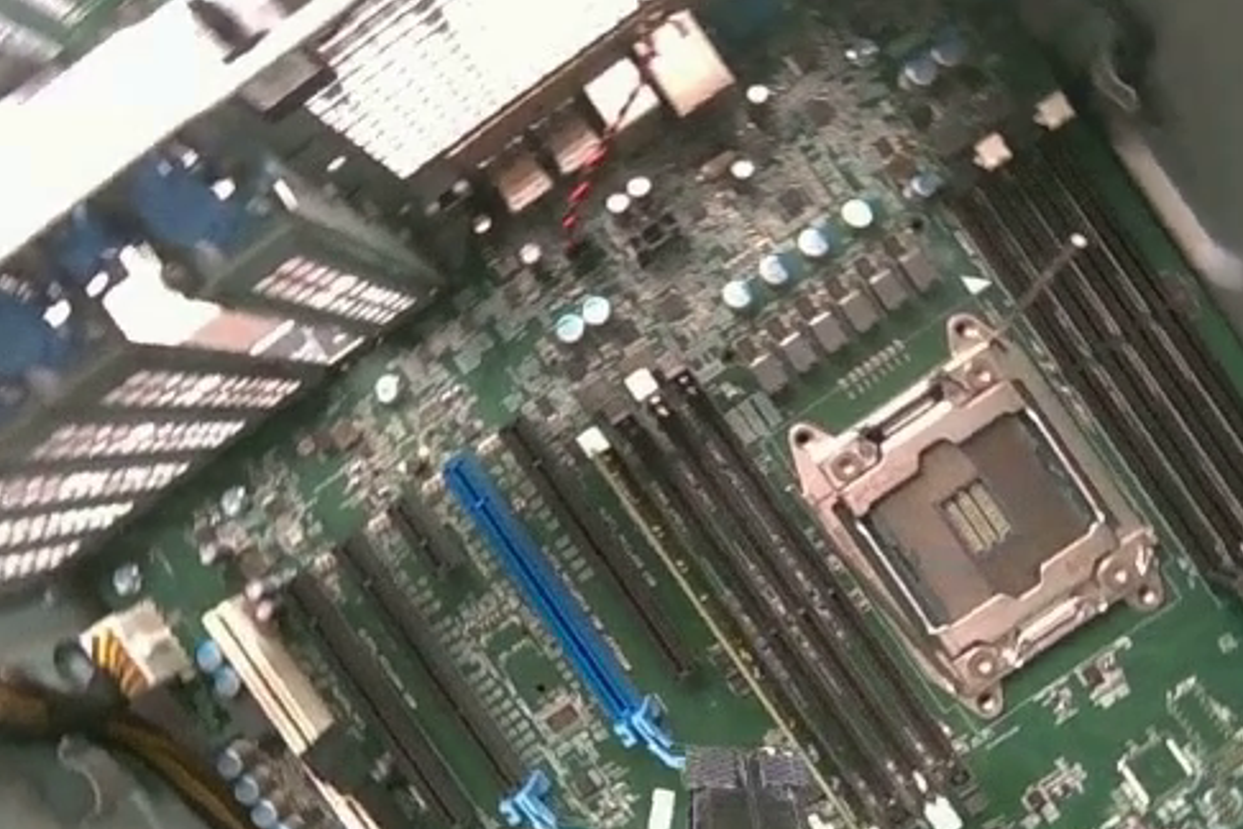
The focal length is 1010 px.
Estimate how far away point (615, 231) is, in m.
0.296
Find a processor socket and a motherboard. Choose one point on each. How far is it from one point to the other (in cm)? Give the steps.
Processor socket: at (968, 497), depth ≈ 29.3 cm
Motherboard: at (829, 482), depth ≈ 29.4 cm
Gap in the image plane ≈ 4.0 cm
Depth gap = 29.4 - 29.3 = 0.1 cm
Distance = sqrt(gap in the image plane^2 + depth gap^2) = sqrt(4.0^2 + 0.1^2) = 4.0 cm
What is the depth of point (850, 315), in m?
0.288
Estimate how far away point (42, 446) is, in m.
0.210
